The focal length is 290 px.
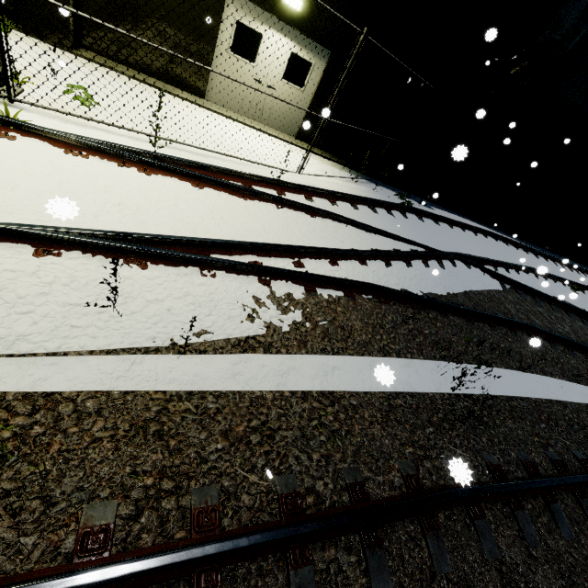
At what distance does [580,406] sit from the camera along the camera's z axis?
18.9 feet

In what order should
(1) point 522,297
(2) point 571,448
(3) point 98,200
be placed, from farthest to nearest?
(1) point 522,297 → (2) point 571,448 → (3) point 98,200

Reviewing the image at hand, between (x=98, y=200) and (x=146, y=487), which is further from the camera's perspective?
(x=98, y=200)

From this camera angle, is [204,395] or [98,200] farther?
[98,200]

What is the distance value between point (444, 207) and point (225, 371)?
43.3ft

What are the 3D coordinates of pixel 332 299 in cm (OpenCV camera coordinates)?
(57, 9, 438)

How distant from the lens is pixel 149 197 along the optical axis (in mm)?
4156

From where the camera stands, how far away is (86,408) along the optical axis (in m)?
2.26

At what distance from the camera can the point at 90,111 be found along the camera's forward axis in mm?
5441

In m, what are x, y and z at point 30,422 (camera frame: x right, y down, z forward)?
(-1.84, 0.89, 2.05)

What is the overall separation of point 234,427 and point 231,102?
30.8 ft

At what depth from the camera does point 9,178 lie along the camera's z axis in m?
3.28

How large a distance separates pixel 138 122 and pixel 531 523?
343 inches

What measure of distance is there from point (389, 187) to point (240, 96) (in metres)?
6.04

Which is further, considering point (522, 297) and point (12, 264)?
point (522, 297)

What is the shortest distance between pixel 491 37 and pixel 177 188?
485 cm

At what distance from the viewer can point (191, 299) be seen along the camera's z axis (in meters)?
3.29

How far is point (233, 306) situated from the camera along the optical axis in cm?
349

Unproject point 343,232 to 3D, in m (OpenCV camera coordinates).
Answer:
(1.01, -1.26, 6.05)

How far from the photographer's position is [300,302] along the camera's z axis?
160 inches

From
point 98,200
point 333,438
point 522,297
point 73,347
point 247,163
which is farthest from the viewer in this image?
point 522,297

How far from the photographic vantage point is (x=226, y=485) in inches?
87.3

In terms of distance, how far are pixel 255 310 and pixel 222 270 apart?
665 millimetres
